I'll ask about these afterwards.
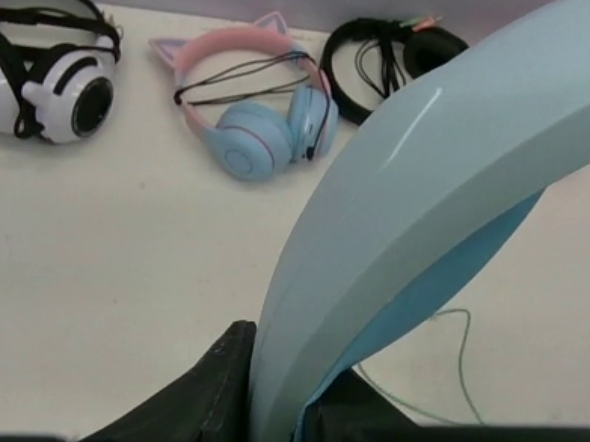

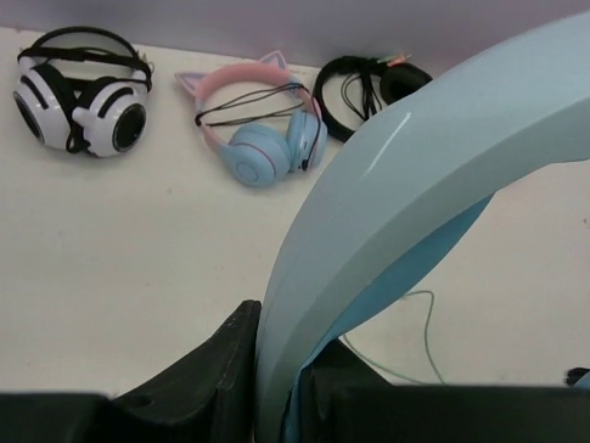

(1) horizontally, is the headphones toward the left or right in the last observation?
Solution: left
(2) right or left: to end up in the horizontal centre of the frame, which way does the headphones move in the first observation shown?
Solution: right
